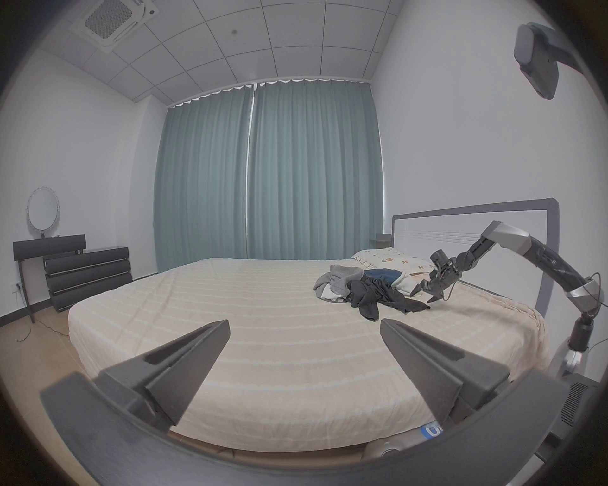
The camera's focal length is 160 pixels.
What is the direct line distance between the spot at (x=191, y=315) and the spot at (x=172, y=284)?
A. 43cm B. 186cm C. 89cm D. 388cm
A. 43cm
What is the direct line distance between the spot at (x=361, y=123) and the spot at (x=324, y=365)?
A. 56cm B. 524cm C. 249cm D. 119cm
C. 249cm
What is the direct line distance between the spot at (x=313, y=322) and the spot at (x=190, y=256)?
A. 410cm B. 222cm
B. 222cm
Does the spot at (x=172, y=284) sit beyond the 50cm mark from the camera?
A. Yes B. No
A. Yes
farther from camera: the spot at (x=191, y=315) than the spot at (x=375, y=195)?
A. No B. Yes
A. No
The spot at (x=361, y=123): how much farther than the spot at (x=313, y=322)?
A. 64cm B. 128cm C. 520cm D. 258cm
B. 128cm
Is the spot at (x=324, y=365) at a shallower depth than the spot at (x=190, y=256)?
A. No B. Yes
B. Yes
